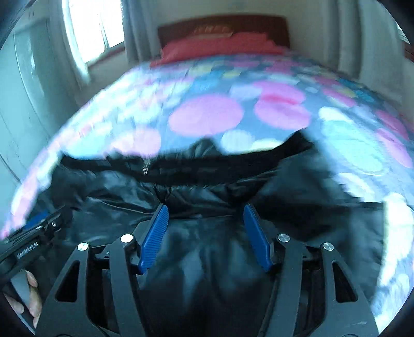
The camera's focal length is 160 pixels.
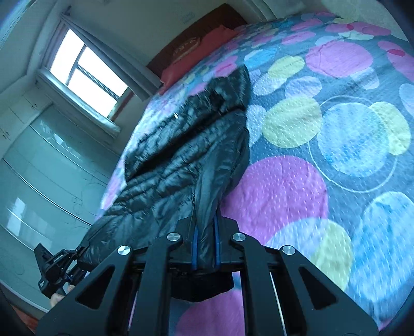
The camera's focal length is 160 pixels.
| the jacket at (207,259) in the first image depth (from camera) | 4.8 in. |
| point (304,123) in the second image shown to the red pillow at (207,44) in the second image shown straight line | 55.5 in. |
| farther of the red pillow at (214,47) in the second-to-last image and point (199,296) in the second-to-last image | The red pillow at (214,47) in the second-to-last image. |
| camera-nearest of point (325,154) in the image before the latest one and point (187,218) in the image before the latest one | Point (187,218) in the image before the latest one. |
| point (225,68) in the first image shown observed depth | 21.7 in. |
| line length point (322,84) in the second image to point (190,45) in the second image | 56.7 in. |
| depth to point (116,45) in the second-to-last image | 46.3 in. |
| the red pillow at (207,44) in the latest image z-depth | 44.1 in. |
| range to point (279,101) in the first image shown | 11.8 in. |
